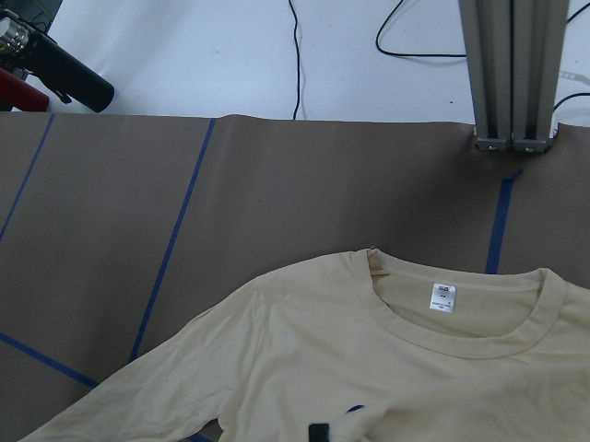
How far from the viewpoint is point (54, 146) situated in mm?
787

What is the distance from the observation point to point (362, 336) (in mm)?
434

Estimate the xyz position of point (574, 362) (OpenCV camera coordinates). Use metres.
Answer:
(0.231, 0.119, 0.352)

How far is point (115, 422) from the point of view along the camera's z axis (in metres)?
0.53

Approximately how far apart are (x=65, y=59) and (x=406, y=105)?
67.5 cm

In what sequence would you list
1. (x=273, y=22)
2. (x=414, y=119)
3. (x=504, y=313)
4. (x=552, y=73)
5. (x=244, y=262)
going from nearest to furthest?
(x=552, y=73), (x=504, y=313), (x=244, y=262), (x=414, y=119), (x=273, y=22)

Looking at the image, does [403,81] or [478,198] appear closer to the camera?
[478,198]

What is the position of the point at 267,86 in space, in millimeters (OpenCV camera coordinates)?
(-50, -234, 746)

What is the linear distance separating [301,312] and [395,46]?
1.443ft

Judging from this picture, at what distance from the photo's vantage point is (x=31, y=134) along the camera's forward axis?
836 millimetres

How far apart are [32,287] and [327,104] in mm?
558

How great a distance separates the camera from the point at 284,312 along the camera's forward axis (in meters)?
0.48

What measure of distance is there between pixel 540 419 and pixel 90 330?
55.1 centimetres

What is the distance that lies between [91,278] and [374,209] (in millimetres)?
434

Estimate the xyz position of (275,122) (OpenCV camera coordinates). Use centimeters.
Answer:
(-2.8, -13.1, 57.3)

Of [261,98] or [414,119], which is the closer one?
[414,119]

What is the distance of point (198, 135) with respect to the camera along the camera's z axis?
0.63m

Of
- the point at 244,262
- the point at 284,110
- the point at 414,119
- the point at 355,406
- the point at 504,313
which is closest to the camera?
the point at 504,313

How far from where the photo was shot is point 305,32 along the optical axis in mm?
749

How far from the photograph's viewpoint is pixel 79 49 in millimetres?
1052

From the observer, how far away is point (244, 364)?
1.578 feet

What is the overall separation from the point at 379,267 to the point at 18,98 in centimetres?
94.3

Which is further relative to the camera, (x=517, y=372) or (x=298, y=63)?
(x=298, y=63)
